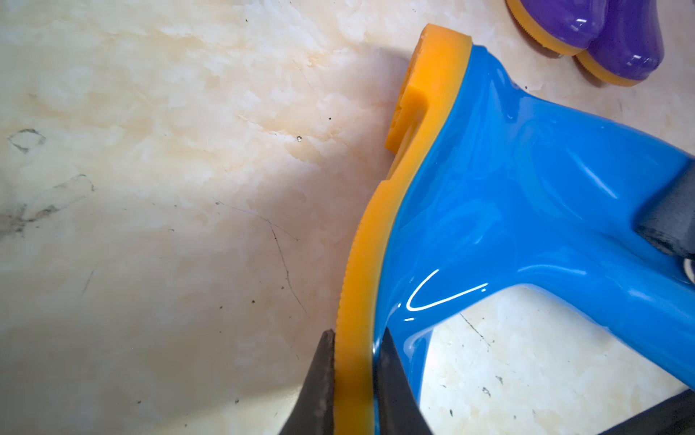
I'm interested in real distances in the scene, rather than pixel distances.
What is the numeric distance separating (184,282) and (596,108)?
0.411 meters

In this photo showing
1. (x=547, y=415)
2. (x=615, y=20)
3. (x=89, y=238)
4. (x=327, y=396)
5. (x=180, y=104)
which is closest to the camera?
(x=327, y=396)

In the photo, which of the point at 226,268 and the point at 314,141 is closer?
the point at 226,268

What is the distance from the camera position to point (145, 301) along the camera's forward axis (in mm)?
129

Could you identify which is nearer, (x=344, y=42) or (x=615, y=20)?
(x=344, y=42)

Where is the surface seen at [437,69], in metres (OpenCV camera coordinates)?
(0.045, -0.067, 0.125)

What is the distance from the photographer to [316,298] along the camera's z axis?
152 millimetres

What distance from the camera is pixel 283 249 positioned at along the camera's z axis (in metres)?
0.152

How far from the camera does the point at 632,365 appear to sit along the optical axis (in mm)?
210

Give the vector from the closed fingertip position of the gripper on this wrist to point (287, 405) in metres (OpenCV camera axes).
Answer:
(-0.035, 0.053, 0.042)

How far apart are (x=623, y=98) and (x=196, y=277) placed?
0.463 meters

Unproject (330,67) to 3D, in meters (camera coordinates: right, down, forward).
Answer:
(-0.015, -0.101, 0.186)

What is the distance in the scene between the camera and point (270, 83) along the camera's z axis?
17.1 cm

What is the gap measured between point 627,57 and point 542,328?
27.0cm

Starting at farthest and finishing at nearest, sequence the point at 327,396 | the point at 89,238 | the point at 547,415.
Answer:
the point at 547,415 → the point at 89,238 → the point at 327,396

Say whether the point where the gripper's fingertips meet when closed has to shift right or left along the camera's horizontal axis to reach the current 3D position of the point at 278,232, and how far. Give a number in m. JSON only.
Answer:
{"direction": "left", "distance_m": 0.045}

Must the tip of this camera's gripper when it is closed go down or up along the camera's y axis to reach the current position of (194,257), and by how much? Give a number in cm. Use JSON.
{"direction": "up", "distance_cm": 2.5}

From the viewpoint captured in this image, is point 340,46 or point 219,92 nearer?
point 219,92

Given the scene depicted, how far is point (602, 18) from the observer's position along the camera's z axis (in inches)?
9.14

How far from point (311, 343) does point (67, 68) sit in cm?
20.6

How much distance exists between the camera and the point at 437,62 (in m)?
0.127

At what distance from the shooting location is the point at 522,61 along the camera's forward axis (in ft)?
0.814

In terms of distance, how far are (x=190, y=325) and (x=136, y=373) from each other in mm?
30

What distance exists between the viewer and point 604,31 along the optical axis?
0.805ft

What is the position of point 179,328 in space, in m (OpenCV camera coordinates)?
(-0.092, 0.060, 0.130)

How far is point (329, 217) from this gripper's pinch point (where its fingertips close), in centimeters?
8.3

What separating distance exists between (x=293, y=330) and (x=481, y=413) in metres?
0.140
